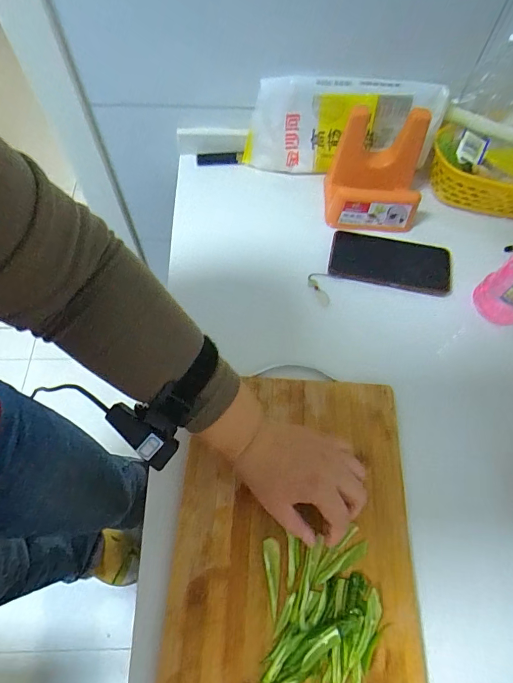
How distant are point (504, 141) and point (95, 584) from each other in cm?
126.8

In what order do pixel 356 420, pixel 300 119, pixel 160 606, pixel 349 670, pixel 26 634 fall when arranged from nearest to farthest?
1. pixel 349 670
2. pixel 160 606
3. pixel 356 420
4. pixel 300 119
5. pixel 26 634

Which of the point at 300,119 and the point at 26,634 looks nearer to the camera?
the point at 300,119

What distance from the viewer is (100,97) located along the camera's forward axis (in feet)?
1.903

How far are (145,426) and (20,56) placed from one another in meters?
0.585

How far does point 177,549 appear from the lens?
14.88 inches

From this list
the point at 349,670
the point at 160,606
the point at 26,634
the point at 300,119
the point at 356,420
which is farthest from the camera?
the point at 26,634

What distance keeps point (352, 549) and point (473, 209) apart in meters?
0.488

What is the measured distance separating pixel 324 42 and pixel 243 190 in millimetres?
233

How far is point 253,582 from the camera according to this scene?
362 mm

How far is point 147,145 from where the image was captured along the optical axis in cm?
62.7

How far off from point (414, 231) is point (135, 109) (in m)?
0.446

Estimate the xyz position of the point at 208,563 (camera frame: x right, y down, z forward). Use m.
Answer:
(-0.046, 0.214, 0.372)

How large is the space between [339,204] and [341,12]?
0.216 meters

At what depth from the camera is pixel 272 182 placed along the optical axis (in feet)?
1.967

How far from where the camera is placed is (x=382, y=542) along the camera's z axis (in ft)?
1.239

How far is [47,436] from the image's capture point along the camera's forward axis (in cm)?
51.3

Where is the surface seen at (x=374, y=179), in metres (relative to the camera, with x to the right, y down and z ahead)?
(0.169, -0.231, 0.553)

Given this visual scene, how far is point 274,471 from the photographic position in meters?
0.344

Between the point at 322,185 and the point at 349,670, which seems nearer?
the point at 349,670

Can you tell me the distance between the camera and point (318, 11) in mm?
339

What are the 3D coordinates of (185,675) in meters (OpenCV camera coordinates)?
(-0.062, 0.288, 0.334)

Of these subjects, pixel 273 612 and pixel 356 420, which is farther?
pixel 356 420
